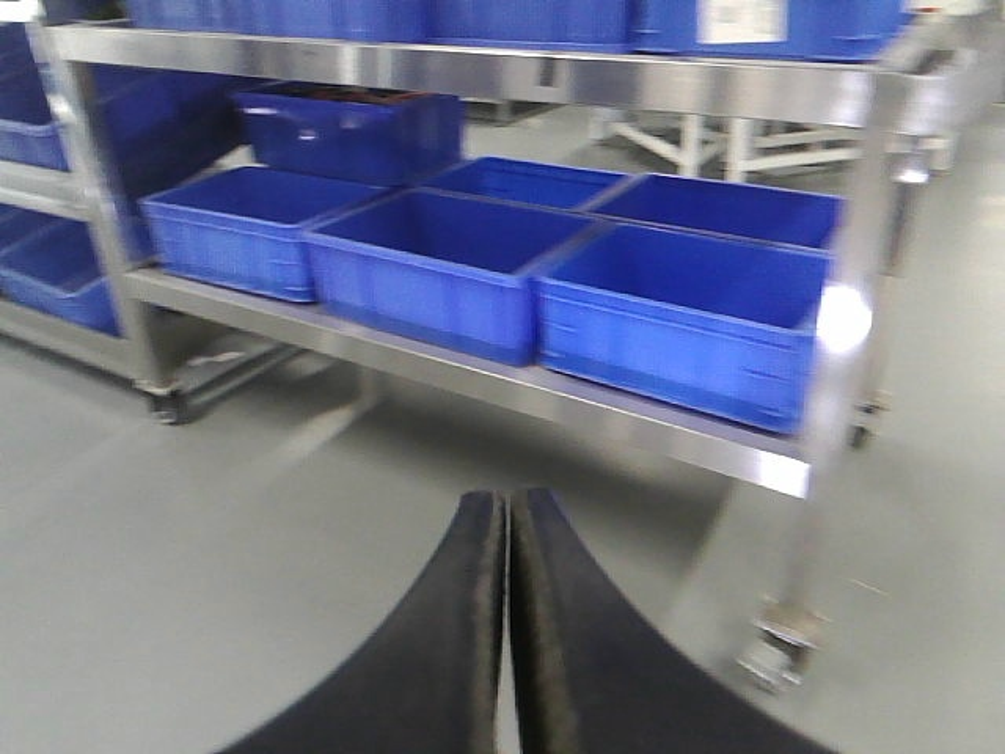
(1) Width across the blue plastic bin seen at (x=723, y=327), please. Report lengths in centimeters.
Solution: 40.9 cm
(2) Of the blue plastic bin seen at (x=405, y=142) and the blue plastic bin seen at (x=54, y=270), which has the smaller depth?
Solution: the blue plastic bin seen at (x=405, y=142)
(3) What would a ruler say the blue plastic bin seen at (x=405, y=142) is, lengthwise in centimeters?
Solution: 50.7 cm
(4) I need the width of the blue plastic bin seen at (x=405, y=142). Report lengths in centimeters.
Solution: 17.1 cm
